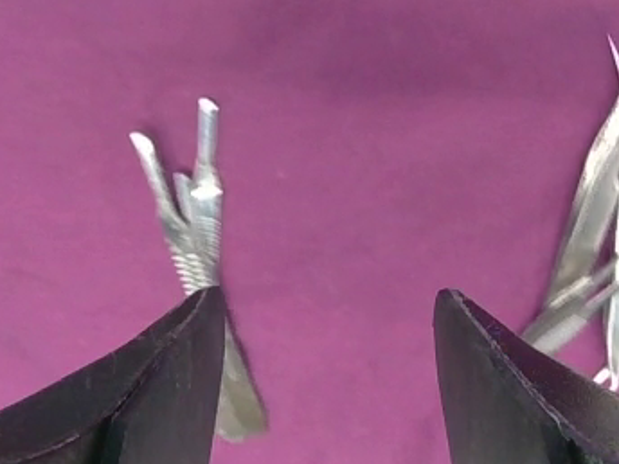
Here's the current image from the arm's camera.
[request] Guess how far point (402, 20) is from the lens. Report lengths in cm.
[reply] 19.1 centimeters.
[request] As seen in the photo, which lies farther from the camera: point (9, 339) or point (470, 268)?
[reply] Point (9, 339).
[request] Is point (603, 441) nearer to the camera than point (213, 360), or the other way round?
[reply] Point (603, 441).
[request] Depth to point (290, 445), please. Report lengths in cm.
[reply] 29.2 centimeters.
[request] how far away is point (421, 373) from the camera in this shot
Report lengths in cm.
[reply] 25.7 centimeters.
